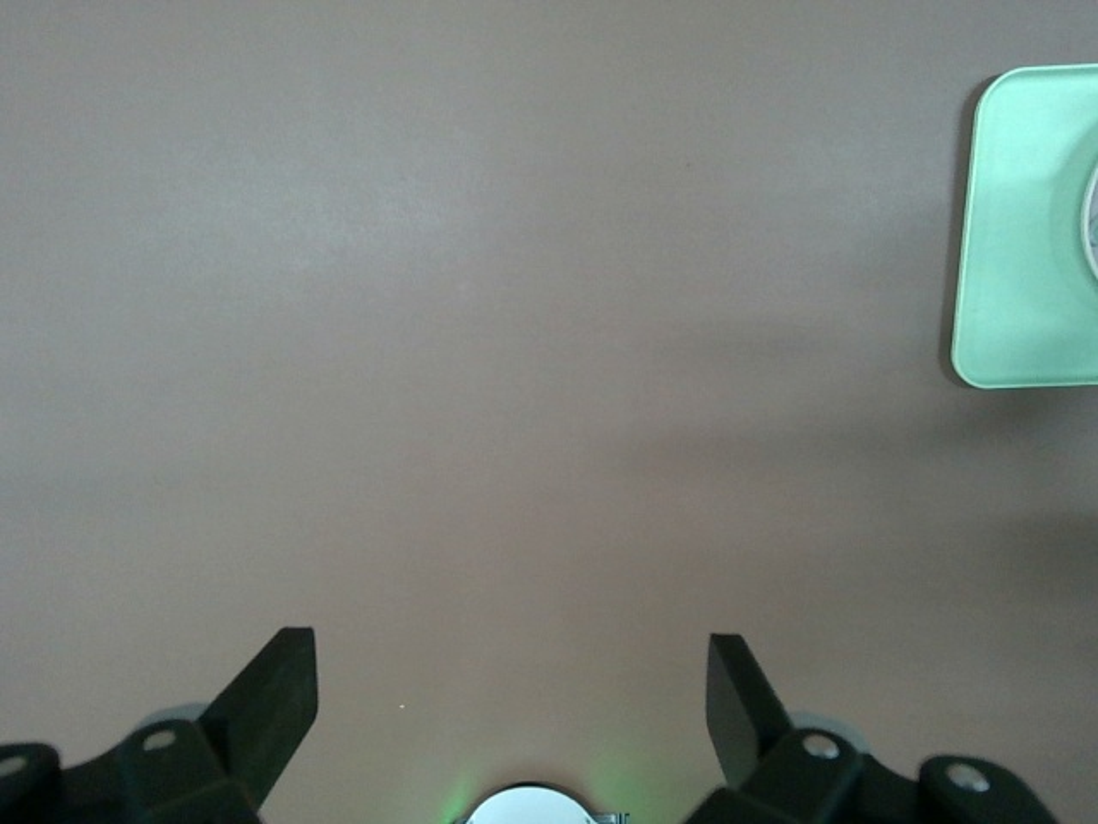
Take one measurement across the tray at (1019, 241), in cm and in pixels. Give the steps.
Actual size ≈ 27.1 cm
Edge pixels: (1021, 67), (1021, 387)
Size in pixels = 387 - 67 = 320 px
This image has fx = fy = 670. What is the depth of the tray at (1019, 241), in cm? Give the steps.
Distance from the camera = focal length * actual size / size in pixels = 670 * 27.1 / 320 = 56.7 cm
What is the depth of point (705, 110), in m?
0.557
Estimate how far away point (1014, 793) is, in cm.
9.3
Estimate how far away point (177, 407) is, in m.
0.620
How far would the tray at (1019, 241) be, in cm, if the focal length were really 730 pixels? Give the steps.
Distance from the camera = focal length * actual size / size in pixels = 730 * 27.1 / 320 = 61.8 cm
